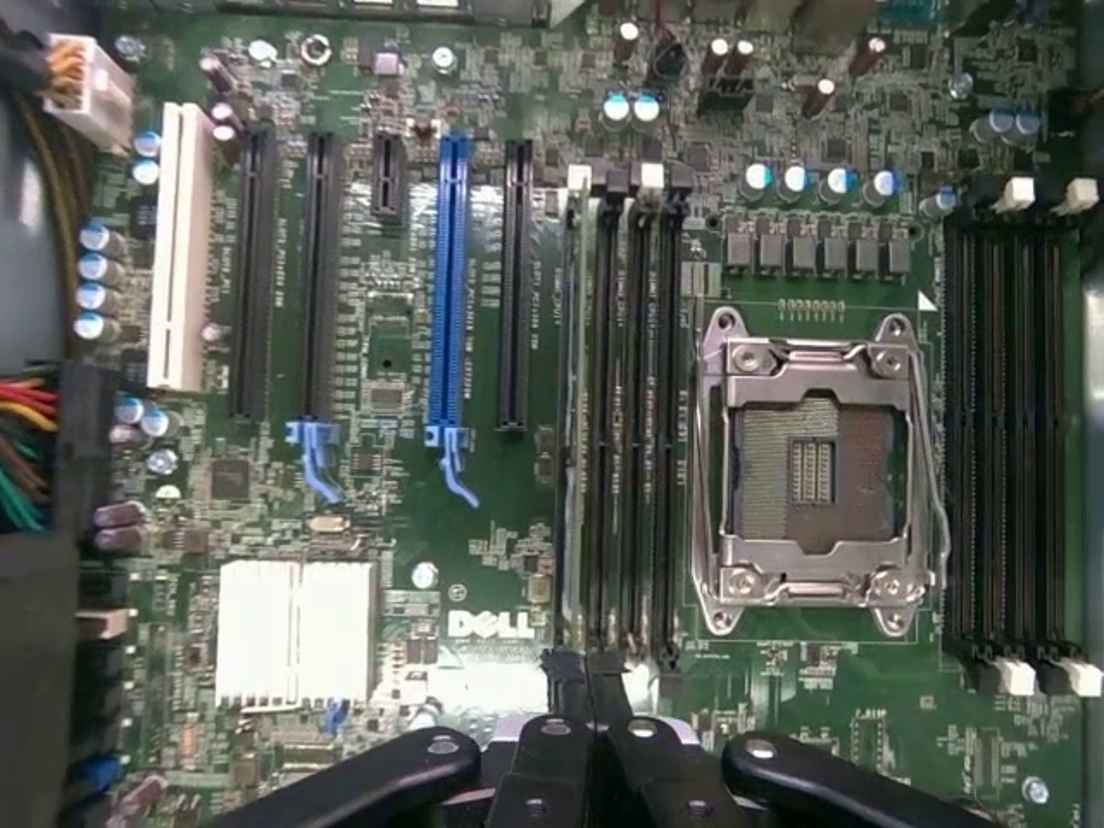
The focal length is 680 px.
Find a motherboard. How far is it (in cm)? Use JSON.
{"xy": [608, 326], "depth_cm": 21.4}
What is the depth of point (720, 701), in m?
0.213
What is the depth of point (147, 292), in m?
0.212
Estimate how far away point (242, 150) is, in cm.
20.9
